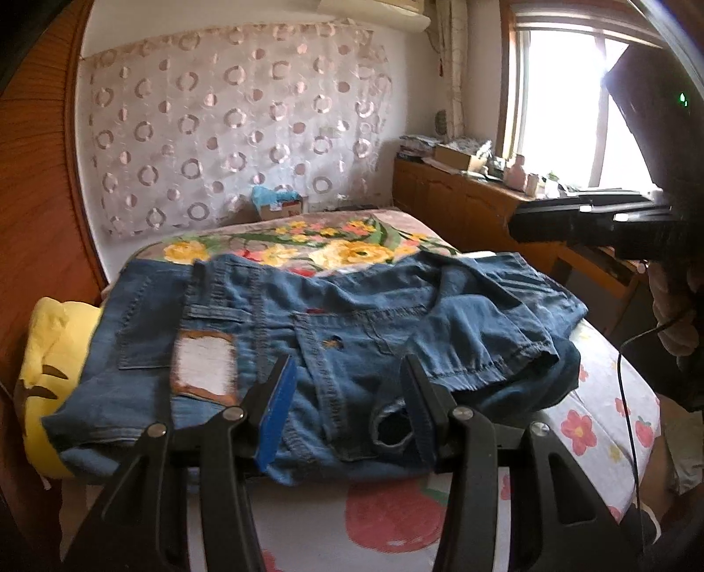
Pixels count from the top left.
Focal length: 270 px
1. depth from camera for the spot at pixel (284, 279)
It's 27.7cm away.
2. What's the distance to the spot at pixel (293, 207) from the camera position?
Its depth is about 173.6cm.
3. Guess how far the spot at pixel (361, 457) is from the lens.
About 16.0cm from the camera.
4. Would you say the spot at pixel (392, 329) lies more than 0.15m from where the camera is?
Yes.
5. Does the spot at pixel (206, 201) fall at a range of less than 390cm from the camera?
Yes.
